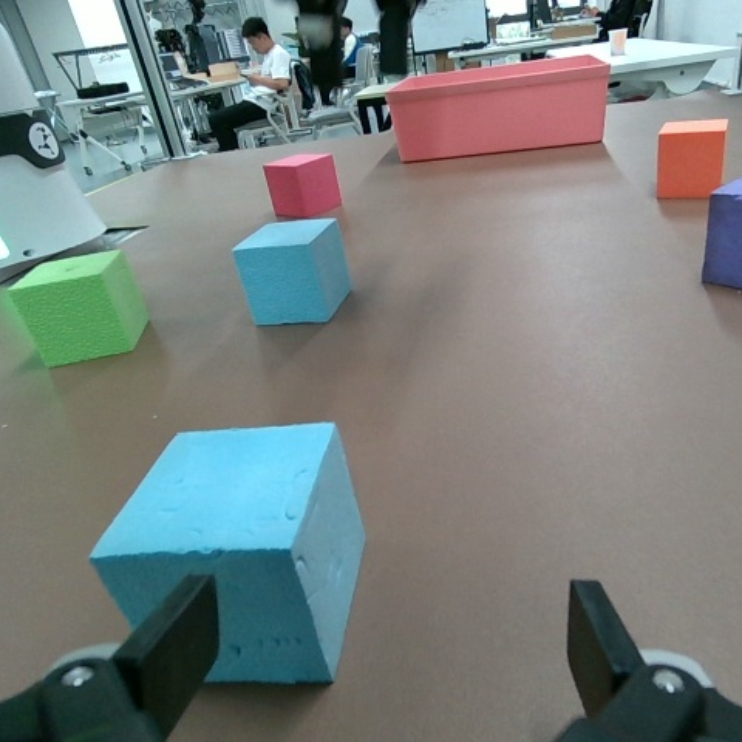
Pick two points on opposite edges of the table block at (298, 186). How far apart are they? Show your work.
True size: about 8.2 cm
Opposite edges: (270, 194), (336, 177)
Apparent size = sqrt((336 - 270)^2 + (194 - 177)^2) = 68 px
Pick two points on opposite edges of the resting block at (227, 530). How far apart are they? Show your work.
True size: about 8.2 cm
Opposite edges: (227, 430), (227, 680)
Apparent size = 680 - 430 = 250 px
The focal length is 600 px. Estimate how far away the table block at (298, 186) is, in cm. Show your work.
Depth = focal length * true size / apparent size = 600 * 8.2 / 68 = 72.4 cm
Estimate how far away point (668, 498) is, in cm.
24.3
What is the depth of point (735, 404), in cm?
29.2
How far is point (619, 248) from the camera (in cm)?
49.7
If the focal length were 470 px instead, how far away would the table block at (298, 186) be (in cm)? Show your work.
Depth = focal length * true size / apparent size = 470 * 8.2 / 68 = 56.7 cm
